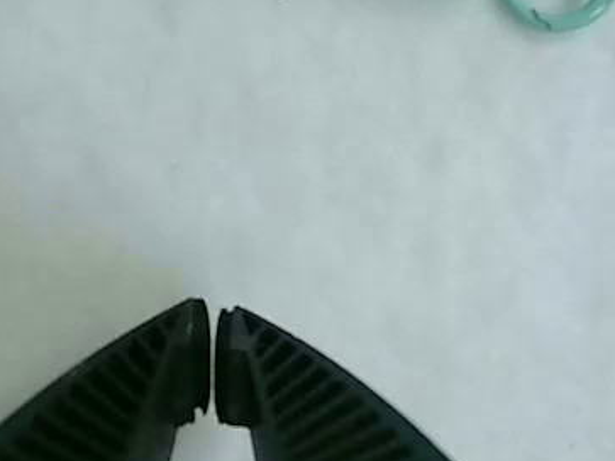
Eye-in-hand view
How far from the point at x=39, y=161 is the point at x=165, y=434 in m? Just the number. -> 0.062
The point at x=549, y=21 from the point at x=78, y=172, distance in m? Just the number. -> 0.104
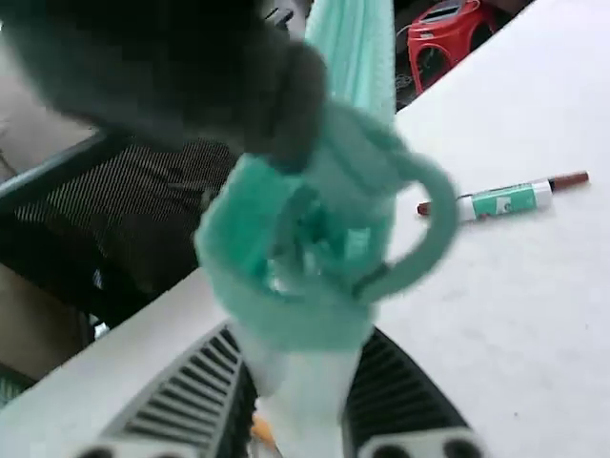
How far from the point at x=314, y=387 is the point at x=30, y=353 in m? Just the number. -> 1.193
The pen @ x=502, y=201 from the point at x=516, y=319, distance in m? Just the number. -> 0.097
